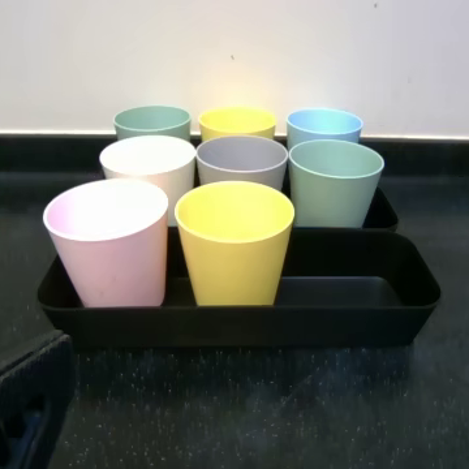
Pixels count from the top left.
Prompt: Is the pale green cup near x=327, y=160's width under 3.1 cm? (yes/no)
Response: No.

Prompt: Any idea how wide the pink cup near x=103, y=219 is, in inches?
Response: 2.6 in.

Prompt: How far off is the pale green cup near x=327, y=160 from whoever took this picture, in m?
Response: 0.366 m.

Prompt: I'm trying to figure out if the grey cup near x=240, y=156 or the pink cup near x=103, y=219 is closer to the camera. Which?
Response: The pink cup.

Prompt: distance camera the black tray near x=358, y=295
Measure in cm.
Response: 32.8 cm.

